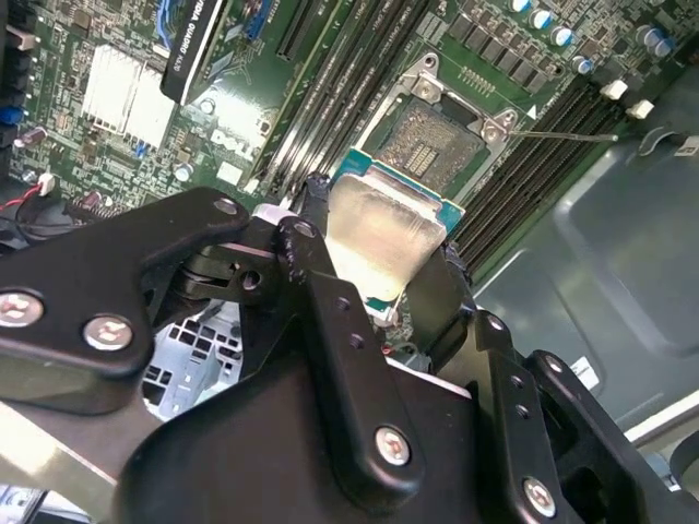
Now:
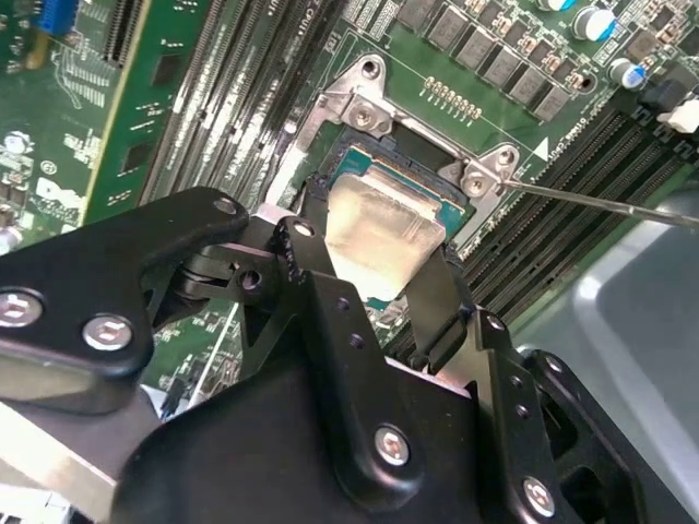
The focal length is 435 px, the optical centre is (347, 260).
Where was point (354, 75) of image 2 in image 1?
[420, 65]
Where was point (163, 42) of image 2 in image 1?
[323, 44]
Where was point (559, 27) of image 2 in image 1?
[541, 38]
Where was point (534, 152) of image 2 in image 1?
[527, 113]
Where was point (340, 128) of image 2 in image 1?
[409, 97]
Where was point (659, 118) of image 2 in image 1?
[600, 91]
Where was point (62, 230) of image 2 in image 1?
[221, 166]
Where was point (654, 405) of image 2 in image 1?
[598, 262]
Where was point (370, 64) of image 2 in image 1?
[429, 59]
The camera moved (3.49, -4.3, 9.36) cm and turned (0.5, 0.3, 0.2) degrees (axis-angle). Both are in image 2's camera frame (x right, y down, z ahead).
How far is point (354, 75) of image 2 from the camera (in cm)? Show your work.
Match in image 1: (420, 65)
Lens distortion: small
Without the rotation = (420, 65) rotated by (-0.5, -0.3, -0.2) degrees = (417, 69)
Shift in x = 417 - 354 = 63 px
Pixels from centre = 417 - 347 = 70 px
Depth = (focal length * move right - pixels from centre * move ahead) / shift = (435 * 3.49 - 70 * 9.36) / 63 = (1518.15 - 655.2) / 63 = 862.95 / 63 = 13.7 cm
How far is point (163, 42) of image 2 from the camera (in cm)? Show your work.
Match in image 1: (323, 44)
Lens distortion: small
Without the rotation = (323, 44) rotated by (-0.5, -0.3, -0.2) degrees = (320, 49)
Shift in x = 320 - 163 = 157 px
Pixels from centre = 320 - 347 = -27 px
Depth = (focal length * move right - pixels from centre * move ahead) / shift = (435 * 3.49 - (-27) * 9.36) / 157 = (1518.15 - (-252.72)) / 157 = 1770.87 / 157 = 11.3 cm
